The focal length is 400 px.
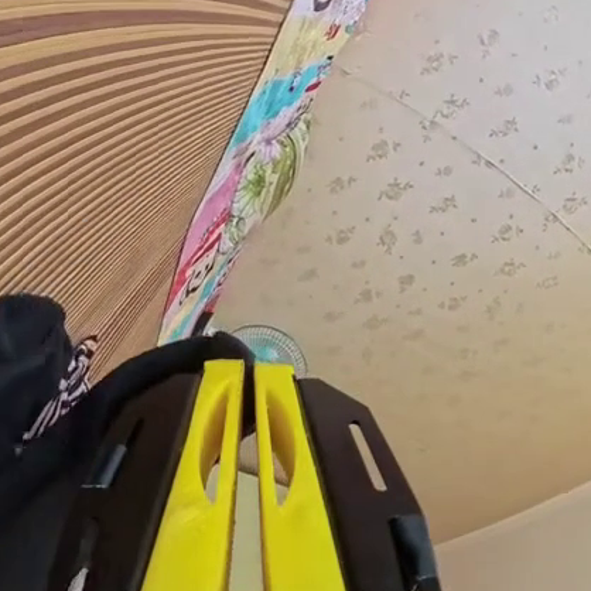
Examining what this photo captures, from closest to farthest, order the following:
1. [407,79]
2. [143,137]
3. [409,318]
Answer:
[143,137], [407,79], [409,318]

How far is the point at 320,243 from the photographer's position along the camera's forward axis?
5.019 feet

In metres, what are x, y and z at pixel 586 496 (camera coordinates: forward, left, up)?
(2.203, -2.157, -1.312)

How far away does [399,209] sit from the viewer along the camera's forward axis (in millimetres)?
1410

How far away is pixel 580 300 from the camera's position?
1495 mm

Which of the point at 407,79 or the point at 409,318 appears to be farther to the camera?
the point at 409,318

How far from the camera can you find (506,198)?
4.338ft

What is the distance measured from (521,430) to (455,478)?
1.930ft

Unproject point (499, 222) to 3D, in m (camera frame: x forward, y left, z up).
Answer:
(1.378, -0.748, 0.288)

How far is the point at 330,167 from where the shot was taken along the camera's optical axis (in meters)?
1.356

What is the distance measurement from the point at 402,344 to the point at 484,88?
1086 mm

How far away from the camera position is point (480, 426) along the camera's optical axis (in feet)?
6.563

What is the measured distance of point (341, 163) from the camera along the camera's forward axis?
4.401 ft

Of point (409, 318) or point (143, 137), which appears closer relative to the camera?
point (143, 137)

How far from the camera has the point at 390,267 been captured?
5.083 ft

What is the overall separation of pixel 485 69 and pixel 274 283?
1.113 meters

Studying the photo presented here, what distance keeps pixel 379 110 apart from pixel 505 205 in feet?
1.810

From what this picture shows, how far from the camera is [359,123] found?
4.129ft

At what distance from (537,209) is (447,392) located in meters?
0.988

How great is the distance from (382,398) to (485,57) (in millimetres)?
1556

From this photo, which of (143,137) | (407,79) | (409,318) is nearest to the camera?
(143,137)

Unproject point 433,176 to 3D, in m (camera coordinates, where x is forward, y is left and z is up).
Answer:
(1.323, -0.472, 0.418)

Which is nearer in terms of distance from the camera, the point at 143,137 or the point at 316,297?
the point at 143,137
